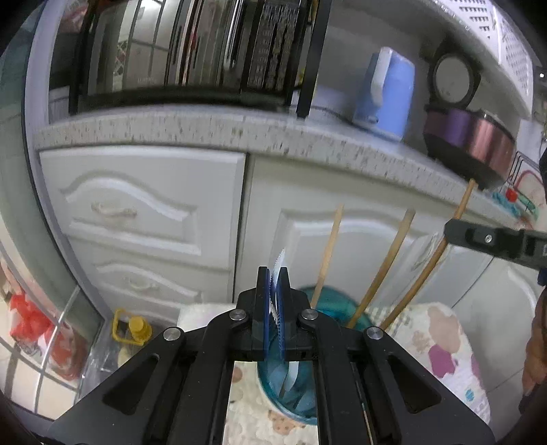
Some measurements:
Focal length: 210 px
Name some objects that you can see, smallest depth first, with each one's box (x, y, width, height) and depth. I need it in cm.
1. white kitchen cabinet: [40, 146, 205, 174], 31.6 cm
2. white kitchen cabinet: [236, 158, 254, 149], 31.6 cm
3. yellow cap plastic bottle: [129, 316, 23, 28], 36.5 cm
4. blue electric kettle: [353, 47, 62, 94], 40.8 cm

